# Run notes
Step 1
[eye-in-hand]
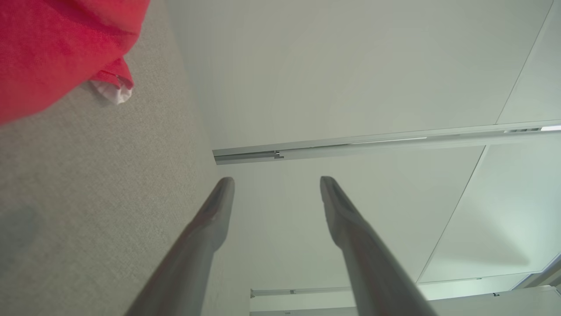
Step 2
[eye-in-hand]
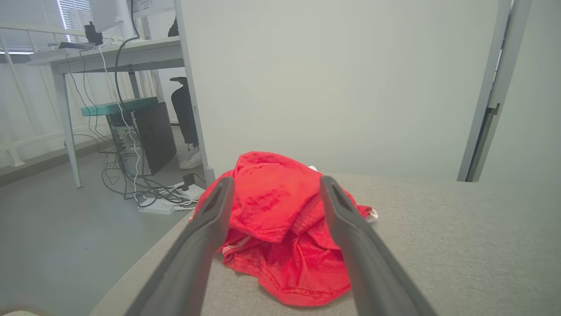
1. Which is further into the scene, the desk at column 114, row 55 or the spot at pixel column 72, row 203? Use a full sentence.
Between the desk at column 114, row 55 and the spot at pixel column 72, row 203, the more distant from the lens is the spot at pixel column 72, row 203.
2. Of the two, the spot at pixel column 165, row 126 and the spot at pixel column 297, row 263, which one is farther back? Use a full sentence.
Comparing the spot at pixel column 297, row 263 and the spot at pixel column 165, row 126, the more distant object is the spot at pixel column 165, row 126.
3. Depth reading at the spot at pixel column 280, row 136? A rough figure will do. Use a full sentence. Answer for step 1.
The spot at pixel column 280, row 136 is at a depth of 58 centimetres.
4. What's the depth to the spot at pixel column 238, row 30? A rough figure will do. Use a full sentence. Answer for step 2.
From where the picture was taken, the spot at pixel column 238, row 30 is about 69 centimetres away.
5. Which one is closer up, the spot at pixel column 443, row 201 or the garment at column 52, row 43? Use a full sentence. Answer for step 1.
For the spot at pixel column 443, row 201 versus the garment at column 52, row 43, closer to the camera is the garment at column 52, row 43.
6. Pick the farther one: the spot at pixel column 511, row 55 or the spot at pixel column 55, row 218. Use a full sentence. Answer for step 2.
Comparing the spot at pixel column 511, row 55 with the spot at pixel column 55, row 218, the object at greater depth is the spot at pixel column 55, row 218.
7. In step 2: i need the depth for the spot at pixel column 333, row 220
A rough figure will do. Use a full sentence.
Along the camera's viewing axis, the spot at pixel column 333, row 220 is 8 centimetres out.
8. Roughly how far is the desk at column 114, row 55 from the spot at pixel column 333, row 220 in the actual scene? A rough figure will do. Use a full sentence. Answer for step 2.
In the real scene, the desk at column 114, row 55 and the spot at pixel column 333, row 220 are separated by 112 centimetres, point to point.
